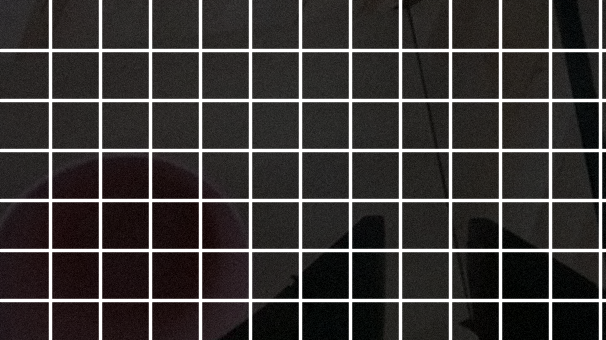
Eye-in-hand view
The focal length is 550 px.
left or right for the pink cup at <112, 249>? left
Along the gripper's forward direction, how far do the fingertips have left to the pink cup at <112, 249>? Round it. 14 cm
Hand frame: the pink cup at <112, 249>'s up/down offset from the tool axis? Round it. down 9 cm
